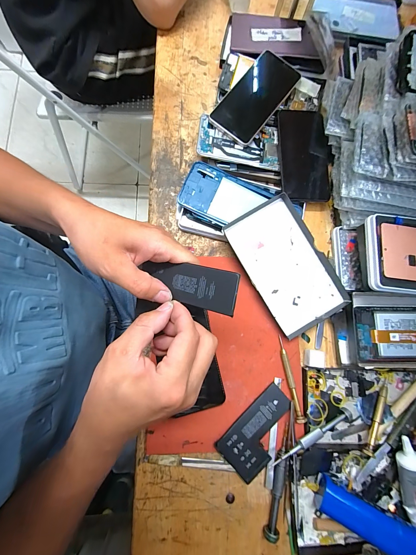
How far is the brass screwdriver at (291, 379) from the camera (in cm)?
32.7
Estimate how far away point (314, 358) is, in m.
0.329
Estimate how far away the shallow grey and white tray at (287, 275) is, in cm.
34.7
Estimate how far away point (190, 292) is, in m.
0.234
